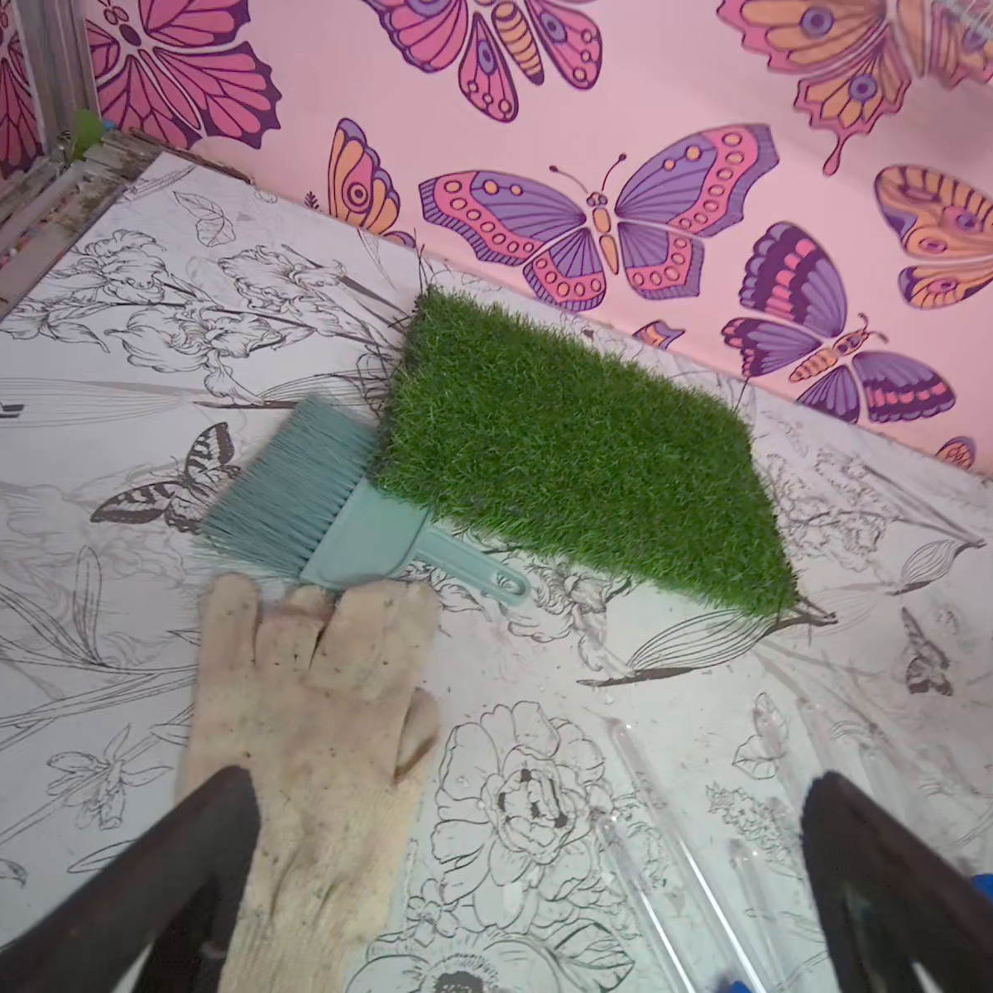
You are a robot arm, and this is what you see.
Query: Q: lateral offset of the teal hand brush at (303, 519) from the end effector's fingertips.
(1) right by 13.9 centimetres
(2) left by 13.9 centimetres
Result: (2) left by 13.9 centimetres
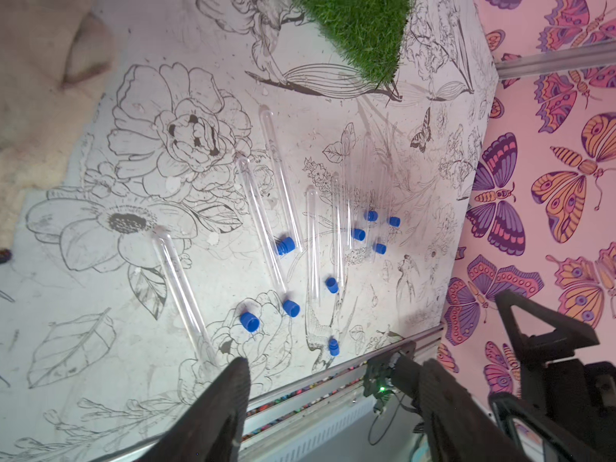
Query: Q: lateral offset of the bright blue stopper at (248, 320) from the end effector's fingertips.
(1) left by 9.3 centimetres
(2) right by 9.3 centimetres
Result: (1) left by 9.3 centimetres
